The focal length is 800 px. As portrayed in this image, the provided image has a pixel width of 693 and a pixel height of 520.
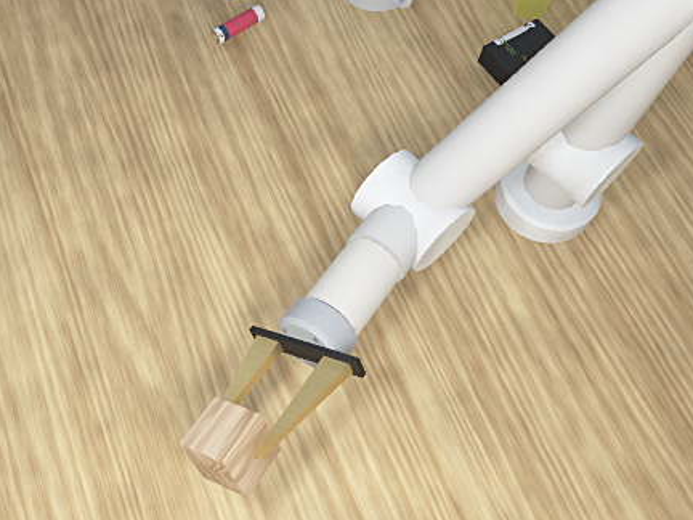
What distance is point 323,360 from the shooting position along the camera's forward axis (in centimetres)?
64.1

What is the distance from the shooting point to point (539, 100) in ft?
2.122

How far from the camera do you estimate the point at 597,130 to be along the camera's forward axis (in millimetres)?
711

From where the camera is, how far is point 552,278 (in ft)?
2.714

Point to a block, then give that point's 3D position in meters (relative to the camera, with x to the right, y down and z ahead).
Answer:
[228,446], at (-0.087, 0.137, 0.577)

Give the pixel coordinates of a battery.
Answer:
(238, 24)

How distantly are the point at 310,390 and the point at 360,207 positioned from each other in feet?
0.663

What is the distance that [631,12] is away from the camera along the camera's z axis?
59.8 cm

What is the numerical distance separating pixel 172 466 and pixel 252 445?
0.152 meters

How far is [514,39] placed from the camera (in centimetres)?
92.4

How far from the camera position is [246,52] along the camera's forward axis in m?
0.918

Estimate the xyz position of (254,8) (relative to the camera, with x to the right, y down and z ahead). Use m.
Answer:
(-0.109, -0.293, 0.924)

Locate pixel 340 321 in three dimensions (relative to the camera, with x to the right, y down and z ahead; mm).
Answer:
(-5, 51, 651)

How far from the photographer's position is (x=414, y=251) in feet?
2.358
